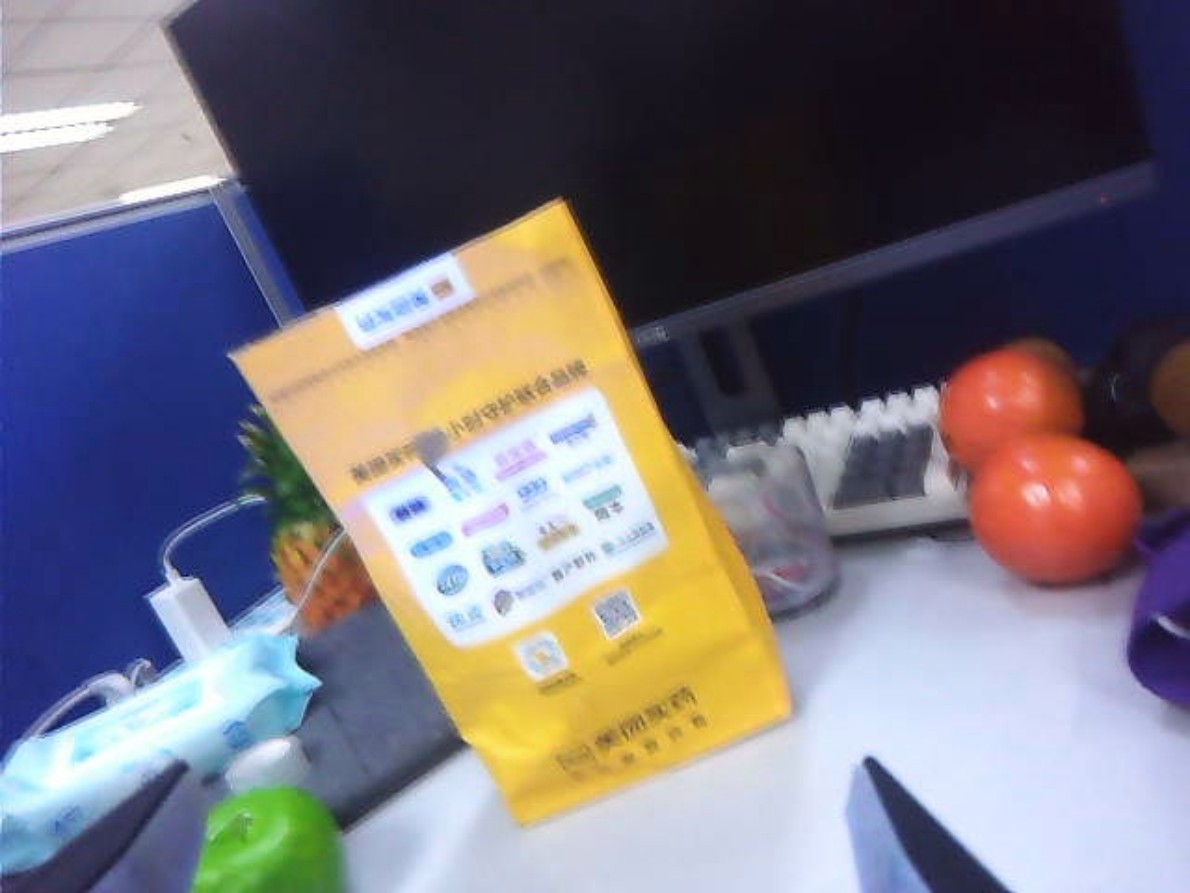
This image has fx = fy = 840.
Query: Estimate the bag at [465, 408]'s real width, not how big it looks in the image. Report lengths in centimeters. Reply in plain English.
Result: Approximately 15.5 cm.
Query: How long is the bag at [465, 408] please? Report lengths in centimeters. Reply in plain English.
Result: Approximately 27.0 cm.
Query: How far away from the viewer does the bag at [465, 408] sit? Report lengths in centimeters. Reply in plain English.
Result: 36.8 cm or so.
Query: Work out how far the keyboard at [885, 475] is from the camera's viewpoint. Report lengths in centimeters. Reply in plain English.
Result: The camera is 55.2 cm from the keyboard at [885, 475].
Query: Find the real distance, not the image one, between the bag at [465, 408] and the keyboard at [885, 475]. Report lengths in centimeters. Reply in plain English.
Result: Around 30.8 cm.
